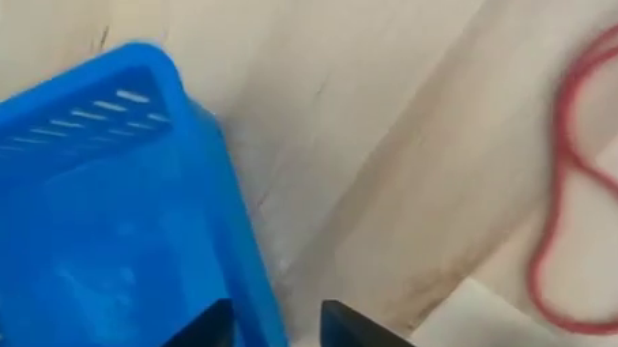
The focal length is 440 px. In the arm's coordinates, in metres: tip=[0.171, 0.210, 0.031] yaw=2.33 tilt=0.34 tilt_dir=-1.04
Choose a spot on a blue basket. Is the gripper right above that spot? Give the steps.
Blue basket: pixel (31, 242)
Spot straight below the gripper: (286, 315)
Gap right in the picture ≈ -0.112 m
Gap up in the picture ≈ -0.002 m
Picture right, in the arm's axes = (cos(yaw), sin(yaw)) = (cos(2.33), sin(2.33)) = (-0.688, 0.725)
Picture up, in the arm's axes = (-sin(yaw), cos(yaw)) = (-0.725, -0.688)
Move = gap right × picture right + gap up × picture up = -0.112 × (-0.688, 0.725) + (-0.002) × (-0.725, -0.688) = (0.079, -0.080) m
Target = tip + move = (0.171, 0.210) + (0.079, -0.080) = (0.250, 0.130) m
Length of the move = √(0.079² + (-0.080)²) = 0.112 m
Lined up (within 0.02 m)? 0.112 ≥ 0.02, so no
